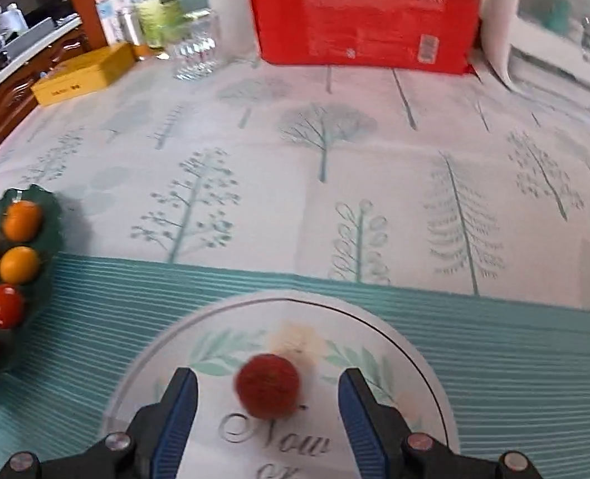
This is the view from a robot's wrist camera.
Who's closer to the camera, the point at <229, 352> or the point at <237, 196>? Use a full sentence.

When the point at <229, 352> and the point at <237, 196> are compared by distance to the camera, the closer is the point at <229, 352>.

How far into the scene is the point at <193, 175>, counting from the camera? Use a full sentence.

The distance from the camera to the point at <193, 175> is 28.3 cm.

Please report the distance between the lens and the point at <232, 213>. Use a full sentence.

The camera sees the point at <232, 213> at a depth of 25.1 cm.

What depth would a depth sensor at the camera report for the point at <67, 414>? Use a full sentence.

The estimated depth of the point at <67, 414> from the camera is 15.8 cm.

